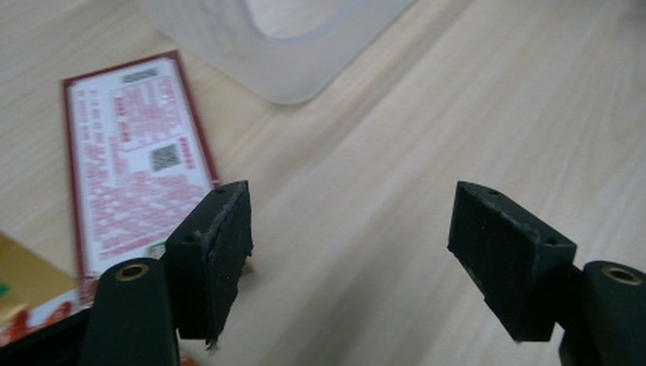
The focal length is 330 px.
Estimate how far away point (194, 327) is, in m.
0.070
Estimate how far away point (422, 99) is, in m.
0.188
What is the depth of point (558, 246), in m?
0.066
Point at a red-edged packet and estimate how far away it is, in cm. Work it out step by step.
Pixel: (133, 163)
Edge pixels: (70, 185), (215, 167)
Span in the image = √((215 - 70)² + (185 - 167)²) = 146 px
Actual span ≈ 6.7 cm
Distance = focal length × actual span / span in the image = 330 × 6.7 / 146 = 15.1 cm
